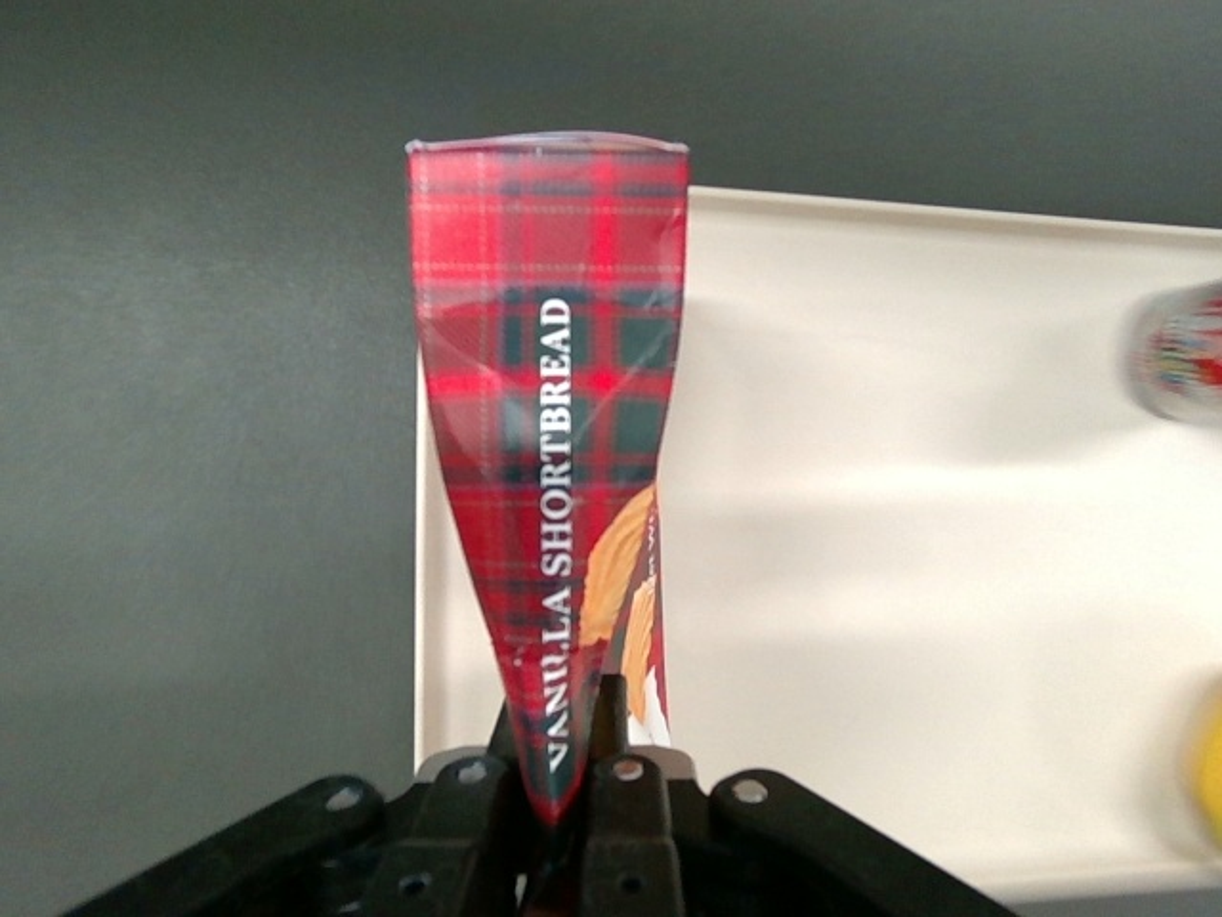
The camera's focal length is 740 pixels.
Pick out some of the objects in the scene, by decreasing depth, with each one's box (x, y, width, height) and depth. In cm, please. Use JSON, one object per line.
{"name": "clear jar", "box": [1128, 283, 94, 141], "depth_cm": 29.9}
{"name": "white rectangular tray", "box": [416, 189, 806, 709], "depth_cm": 29.7}

